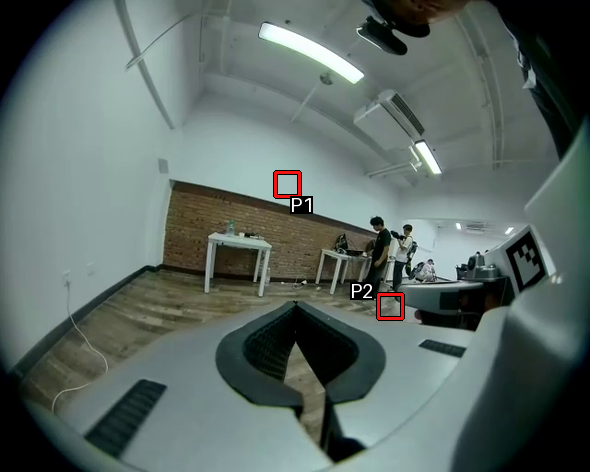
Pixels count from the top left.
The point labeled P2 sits 2.13 meters from the camera.
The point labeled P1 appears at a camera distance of 2.33 meters.
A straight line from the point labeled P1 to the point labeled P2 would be 2.92 meters long.
